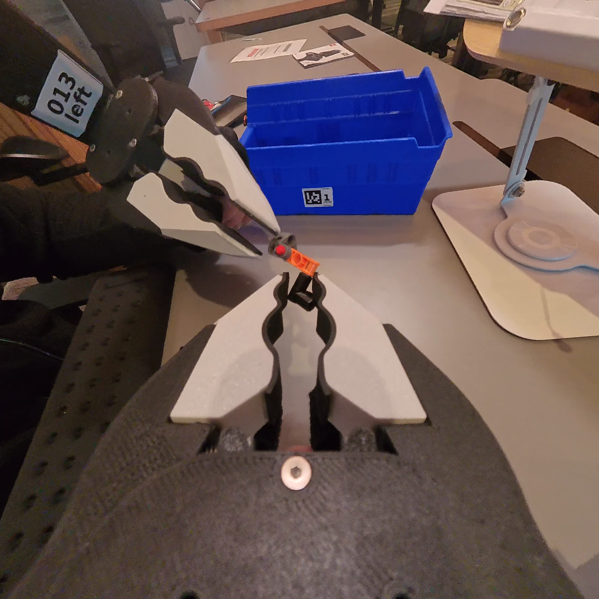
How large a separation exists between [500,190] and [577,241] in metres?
0.11

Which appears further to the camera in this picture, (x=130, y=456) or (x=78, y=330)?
(x=78, y=330)

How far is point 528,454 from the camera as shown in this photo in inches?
7.20

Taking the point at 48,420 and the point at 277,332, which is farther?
the point at 48,420

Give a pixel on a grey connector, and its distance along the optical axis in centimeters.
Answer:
(281, 243), 13.5 centimeters

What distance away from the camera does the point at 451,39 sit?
1950 millimetres

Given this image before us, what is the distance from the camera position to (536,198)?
0.32 meters

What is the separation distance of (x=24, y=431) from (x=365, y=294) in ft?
1.14

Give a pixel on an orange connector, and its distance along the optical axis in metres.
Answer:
[303,261], 0.131 metres

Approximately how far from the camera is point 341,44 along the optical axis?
94.0 cm

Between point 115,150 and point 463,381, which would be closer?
point 115,150

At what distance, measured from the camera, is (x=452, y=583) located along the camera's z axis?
0.123 feet

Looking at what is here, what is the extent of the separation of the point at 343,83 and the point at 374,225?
0.24 metres

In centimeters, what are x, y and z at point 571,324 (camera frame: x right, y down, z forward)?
(24.7, 2.3, 22.8)

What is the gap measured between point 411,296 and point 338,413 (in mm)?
231

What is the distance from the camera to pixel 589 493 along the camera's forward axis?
16.8 centimetres

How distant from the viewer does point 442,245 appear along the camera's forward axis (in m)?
0.31

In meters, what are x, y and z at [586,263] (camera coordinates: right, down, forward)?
(0.292, -0.036, 0.256)

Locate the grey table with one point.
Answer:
[405,291]

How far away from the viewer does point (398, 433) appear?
6.0 cm

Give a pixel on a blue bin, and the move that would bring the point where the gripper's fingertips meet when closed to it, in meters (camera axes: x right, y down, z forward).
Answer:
(340, 168), offset (0.048, -0.140, 0.145)
